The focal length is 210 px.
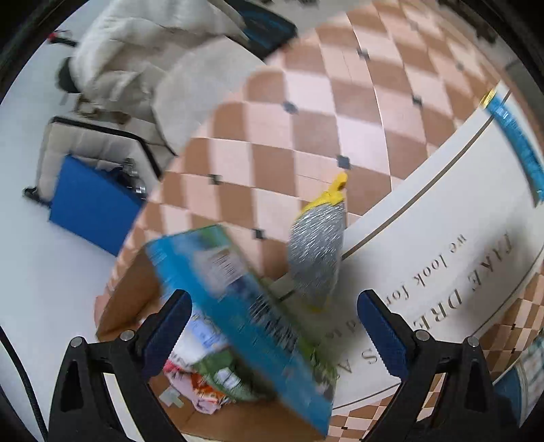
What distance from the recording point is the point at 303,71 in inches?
7.00

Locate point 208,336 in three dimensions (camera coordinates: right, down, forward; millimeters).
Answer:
(-84, 137, 236)

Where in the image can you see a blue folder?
(91, 204)

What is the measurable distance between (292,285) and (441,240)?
0.172 metres

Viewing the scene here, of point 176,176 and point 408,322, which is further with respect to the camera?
point 176,176

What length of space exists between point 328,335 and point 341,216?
141 millimetres

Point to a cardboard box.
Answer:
(129, 306)

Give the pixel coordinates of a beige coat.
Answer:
(142, 68)

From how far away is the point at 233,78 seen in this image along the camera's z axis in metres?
0.501

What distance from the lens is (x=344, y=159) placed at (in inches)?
7.29

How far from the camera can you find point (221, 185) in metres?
0.227

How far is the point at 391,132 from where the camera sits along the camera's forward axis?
0.165m

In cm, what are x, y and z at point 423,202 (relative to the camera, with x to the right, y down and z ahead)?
(14.9, -2.8, 16.7)

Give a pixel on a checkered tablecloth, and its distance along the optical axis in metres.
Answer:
[306,119], 0.188 metres

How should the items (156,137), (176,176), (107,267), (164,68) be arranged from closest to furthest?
(176,176)
(164,68)
(107,267)
(156,137)

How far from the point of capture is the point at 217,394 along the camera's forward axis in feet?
0.822

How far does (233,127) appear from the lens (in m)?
0.211

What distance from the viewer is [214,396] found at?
0.823 feet

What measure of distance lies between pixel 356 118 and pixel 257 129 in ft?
0.341

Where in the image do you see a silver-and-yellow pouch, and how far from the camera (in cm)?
[318, 252], 18.0 cm

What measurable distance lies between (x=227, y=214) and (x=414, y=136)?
22.0 centimetres

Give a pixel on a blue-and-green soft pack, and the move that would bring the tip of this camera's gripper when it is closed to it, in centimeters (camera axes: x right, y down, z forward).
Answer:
(244, 306), offset (-2.7, 3.7, 5.5)

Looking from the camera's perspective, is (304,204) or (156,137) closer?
(304,204)
